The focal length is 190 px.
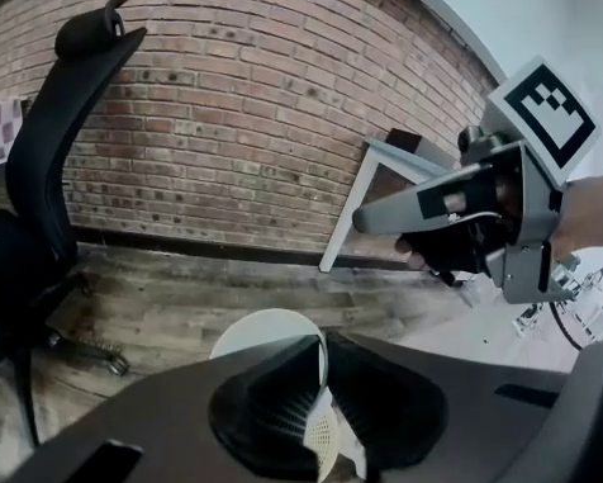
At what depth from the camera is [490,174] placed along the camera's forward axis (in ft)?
0.26

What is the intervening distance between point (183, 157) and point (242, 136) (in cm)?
25.2

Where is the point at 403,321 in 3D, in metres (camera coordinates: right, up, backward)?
(0.570, -0.458, -0.948)

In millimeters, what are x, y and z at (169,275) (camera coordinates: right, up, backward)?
(-612, -157, -795)

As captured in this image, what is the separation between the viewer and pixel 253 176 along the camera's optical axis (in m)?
0.77

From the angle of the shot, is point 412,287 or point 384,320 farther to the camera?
point 412,287

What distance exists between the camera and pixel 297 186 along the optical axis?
0.84 meters

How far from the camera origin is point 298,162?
772 millimetres

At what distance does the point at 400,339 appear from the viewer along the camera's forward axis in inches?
33.26

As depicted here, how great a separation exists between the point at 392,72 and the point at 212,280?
3.960 ft

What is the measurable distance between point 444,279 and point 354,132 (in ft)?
4.94

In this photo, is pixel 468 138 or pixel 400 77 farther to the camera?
pixel 400 77

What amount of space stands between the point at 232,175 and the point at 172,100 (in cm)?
36.8

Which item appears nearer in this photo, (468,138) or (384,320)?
(468,138)

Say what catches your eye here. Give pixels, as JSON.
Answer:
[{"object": "cup", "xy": [264, 330]}]

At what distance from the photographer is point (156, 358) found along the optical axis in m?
0.52

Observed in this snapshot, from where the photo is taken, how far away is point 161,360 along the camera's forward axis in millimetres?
515

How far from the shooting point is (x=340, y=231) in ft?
3.20
